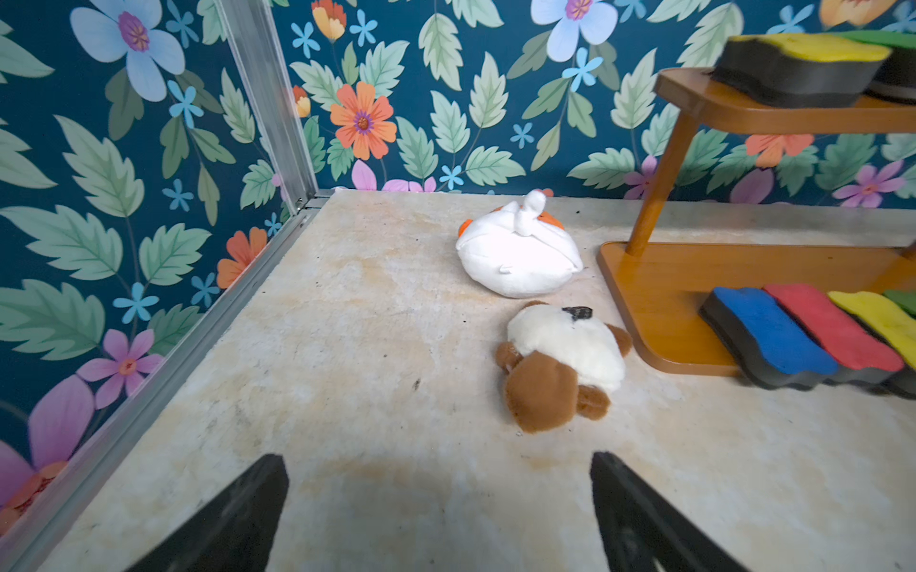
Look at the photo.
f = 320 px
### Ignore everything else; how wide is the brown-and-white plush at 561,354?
About 6.9 centimetres across.

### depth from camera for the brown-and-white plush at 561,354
Around 20.0 centimetres.

